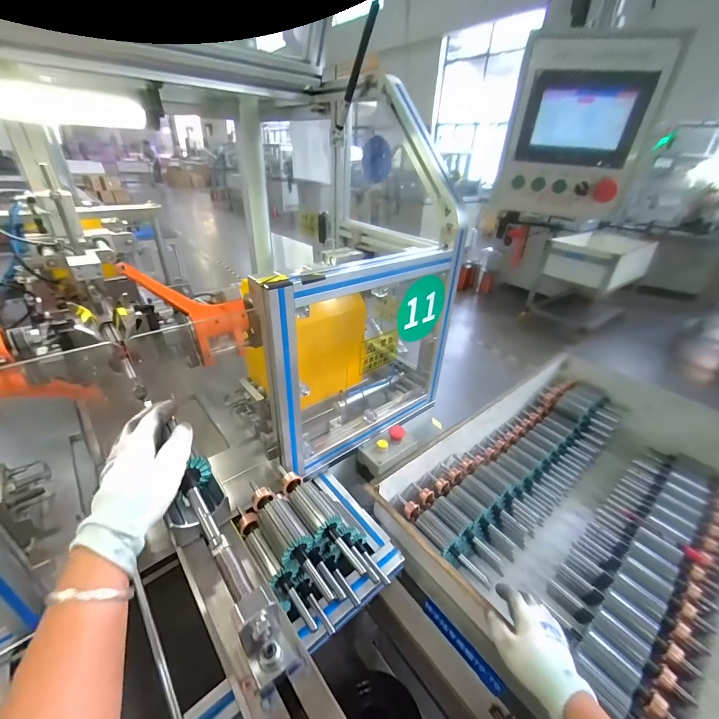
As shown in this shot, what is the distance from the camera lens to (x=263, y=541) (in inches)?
20.84

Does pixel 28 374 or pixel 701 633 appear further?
pixel 701 633

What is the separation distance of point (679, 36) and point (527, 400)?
963 mm

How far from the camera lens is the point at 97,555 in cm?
26.6

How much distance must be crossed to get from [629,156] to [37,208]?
1117mm

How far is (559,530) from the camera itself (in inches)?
38.31

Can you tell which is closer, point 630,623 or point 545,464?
point 630,623

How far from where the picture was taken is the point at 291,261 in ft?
4.265

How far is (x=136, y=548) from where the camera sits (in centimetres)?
29.3

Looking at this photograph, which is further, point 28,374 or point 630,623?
point 630,623

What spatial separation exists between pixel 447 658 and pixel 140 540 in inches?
27.69

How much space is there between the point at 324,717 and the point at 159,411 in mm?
307

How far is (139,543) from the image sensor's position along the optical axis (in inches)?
11.50

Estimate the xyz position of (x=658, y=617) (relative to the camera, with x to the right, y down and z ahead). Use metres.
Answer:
(0.569, 0.492, 0.655)

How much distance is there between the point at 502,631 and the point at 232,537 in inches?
15.27

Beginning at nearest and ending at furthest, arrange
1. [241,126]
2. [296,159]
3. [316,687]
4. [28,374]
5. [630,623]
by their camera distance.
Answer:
[316,687] → [28,374] → [630,623] → [241,126] → [296,159]

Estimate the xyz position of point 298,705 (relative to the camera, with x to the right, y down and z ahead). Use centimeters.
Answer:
(-4.4, 25.1, 25.0)

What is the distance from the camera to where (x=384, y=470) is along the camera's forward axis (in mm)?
759

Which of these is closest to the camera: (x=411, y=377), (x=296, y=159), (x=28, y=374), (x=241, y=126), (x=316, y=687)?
(x=316, y=687)

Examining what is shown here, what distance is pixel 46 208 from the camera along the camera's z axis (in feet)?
2.009

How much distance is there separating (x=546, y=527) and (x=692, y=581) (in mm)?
298

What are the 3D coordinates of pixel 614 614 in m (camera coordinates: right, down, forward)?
(0.477, 0.477, 0.643)

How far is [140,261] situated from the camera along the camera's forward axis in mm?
1436
